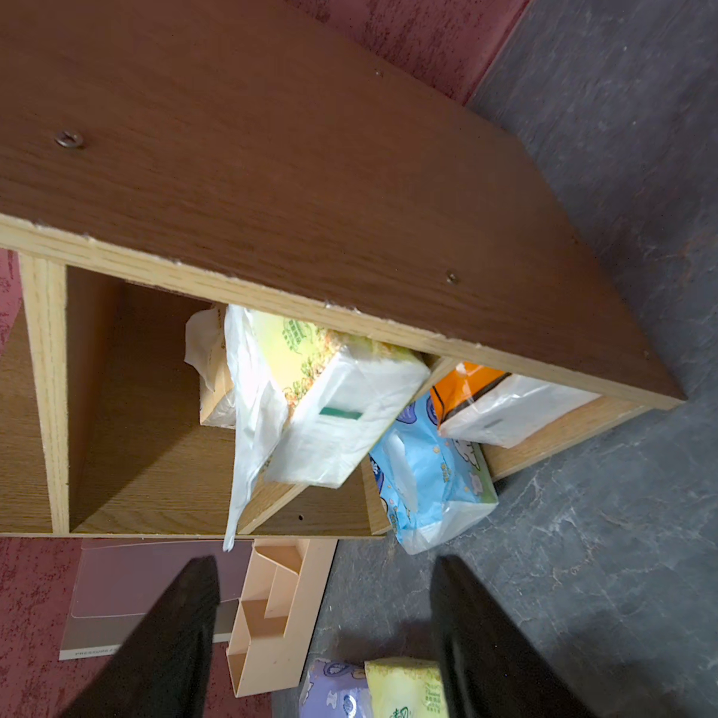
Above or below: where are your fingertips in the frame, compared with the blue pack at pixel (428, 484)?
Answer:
In the frame, the fingertips are below the blue pack at pixel (428, 484).
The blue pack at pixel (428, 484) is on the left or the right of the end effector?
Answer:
From what I can see, right.
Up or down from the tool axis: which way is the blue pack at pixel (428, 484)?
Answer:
The gripper should go down.
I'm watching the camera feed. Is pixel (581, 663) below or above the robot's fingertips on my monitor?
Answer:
Pixel (581, 663) appears below the robot's fingertips in the shot.
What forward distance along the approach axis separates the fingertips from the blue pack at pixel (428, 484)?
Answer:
Close to 18.3 cm.
